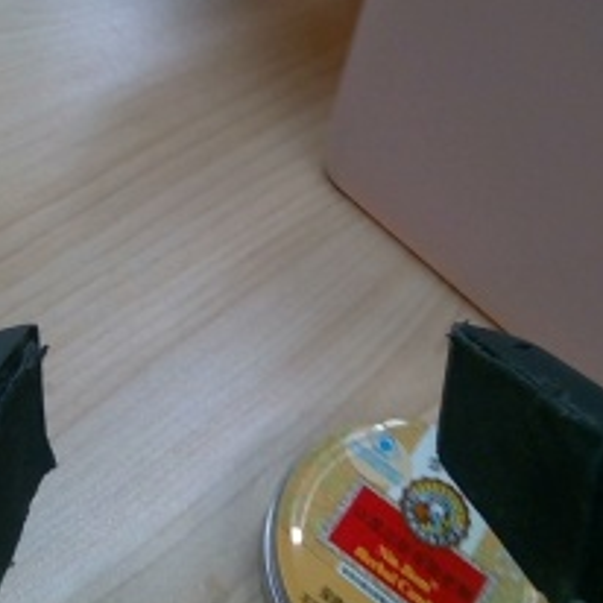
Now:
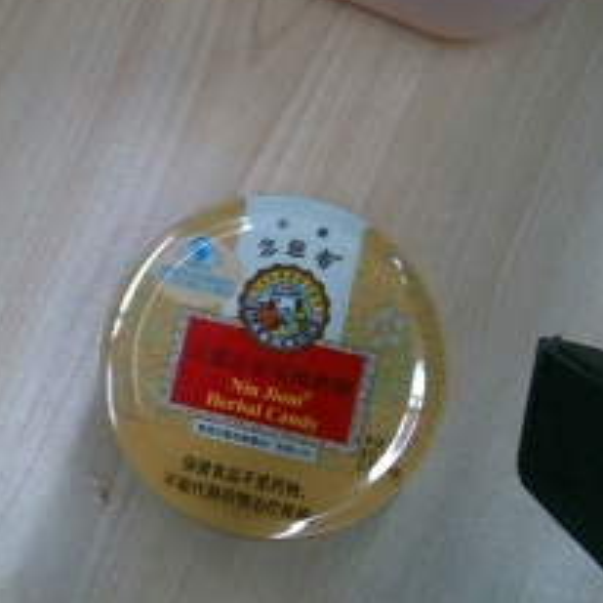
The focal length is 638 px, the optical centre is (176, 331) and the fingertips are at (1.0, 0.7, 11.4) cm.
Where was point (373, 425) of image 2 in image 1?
out of view
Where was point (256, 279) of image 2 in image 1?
[420, 482]
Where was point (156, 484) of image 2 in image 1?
[293, 598]
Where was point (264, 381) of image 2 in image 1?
[404, 559]
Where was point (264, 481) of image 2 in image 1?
out of view
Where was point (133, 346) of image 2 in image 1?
[312, 486]
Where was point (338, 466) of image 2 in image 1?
out of view
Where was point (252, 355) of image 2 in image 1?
[400, 534]
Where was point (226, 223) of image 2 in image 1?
[410, 434]
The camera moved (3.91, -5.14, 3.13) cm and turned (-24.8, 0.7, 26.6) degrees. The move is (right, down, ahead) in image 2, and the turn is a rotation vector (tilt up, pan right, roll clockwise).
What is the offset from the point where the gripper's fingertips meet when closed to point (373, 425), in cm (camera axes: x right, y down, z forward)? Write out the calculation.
In image 1: out of view, so can't triangulate
Depth by eye ≈ 12.4 cm
Right of the camera = (x − centre x) × depth ÷ focal length = (373 − 176) × 12.4 ÷ 638 = 3.8 cm
Down from the camera = (y − centre y) × depth ÷ focal length = (425 − 331) × 12.4 ÷ 638 = 1.8 cm
Offset = (right, down, depth) − fingertips = (3.8, 1.8, 12.4) − (1.0, 0.7, 11.4) = (2.8, 1.1, 1.0) cm
Between the fingers? maybe
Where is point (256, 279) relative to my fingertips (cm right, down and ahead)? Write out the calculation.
In image 1: (420, 482)
Lens distortion: small
With the camera's turn undone = (420, 482) rotated by (24.8, -0.7, -26.6) degrees = (396, 83)
Shift in y = 83 − 279 = -196 px
Pixels from centre = 83 − 331 = -248 px
Depth = (focal length × move down − pixels from centre × move ahead) ÷ shift = (638 × (-5.14) − (-248) × 3.13) ÷ (-196) = (-3279.32 − (-776.24)) ÷ (-196) = -2503.08 ÷ (-196) = 12.8 cm
Right of the camera = (x − centre x) × depth ÷ focal length = (256 − 176) × 12.8 ÷ 638 = 1.6 cm
Down from the camera = (y − centre y) × depth ÷ focal length = (279 − 331) × 12.8 ÷ 638 = -1.0 cm
Offset = (right, down, depth) − fingertips = (1.6, -1.0, 12.8) − (1.0, 0.7, 11.4) = (0.6, -1.7, 1.4) cm
Between the fingers? no
